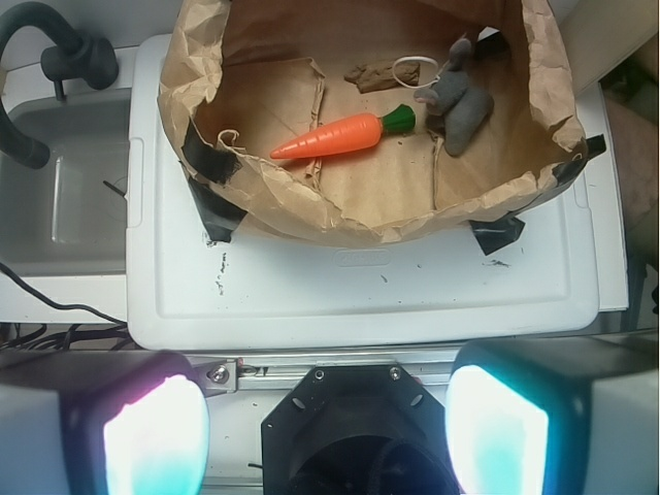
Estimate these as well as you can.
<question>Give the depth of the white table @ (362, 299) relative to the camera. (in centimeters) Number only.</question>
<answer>29.5</answer>
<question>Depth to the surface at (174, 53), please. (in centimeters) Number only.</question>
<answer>19.7</answer>
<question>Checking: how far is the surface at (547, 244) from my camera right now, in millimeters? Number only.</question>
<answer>300</answer>
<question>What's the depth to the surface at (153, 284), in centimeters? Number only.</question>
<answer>29.3</answer>
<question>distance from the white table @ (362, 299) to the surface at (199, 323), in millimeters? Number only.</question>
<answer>142</answer>
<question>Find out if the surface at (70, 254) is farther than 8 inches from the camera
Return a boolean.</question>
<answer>true</answer>
